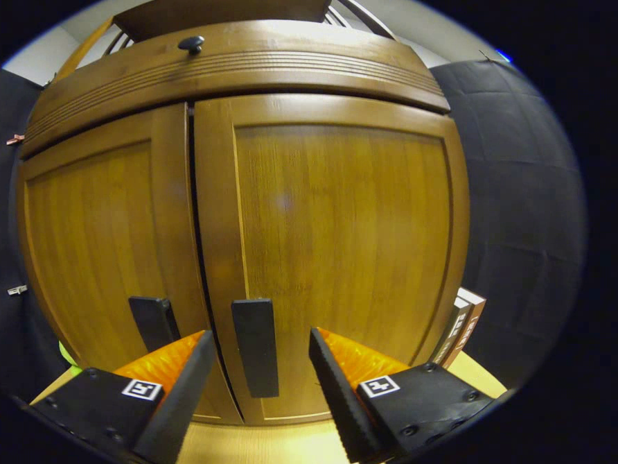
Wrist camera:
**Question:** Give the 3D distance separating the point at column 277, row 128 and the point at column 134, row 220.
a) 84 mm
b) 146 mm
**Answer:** b

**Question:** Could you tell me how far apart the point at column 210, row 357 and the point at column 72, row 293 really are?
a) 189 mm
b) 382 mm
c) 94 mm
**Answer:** a

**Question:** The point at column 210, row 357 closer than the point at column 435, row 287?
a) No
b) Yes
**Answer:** b

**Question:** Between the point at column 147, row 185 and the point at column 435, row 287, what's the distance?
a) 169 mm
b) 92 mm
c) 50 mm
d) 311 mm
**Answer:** d

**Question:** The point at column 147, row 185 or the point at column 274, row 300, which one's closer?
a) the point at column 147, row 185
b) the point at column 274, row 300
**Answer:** a

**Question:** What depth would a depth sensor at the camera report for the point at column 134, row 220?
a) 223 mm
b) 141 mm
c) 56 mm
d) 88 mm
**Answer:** b

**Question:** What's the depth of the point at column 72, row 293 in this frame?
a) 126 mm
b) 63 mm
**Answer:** a

